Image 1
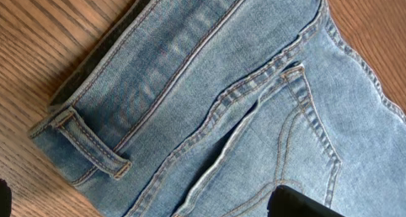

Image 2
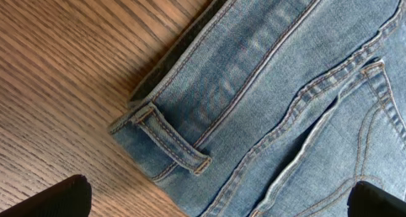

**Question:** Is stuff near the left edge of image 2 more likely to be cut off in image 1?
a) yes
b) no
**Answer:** a

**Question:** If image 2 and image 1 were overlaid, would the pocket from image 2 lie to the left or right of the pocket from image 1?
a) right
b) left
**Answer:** a

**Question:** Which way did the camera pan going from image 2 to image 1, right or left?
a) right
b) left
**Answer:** a

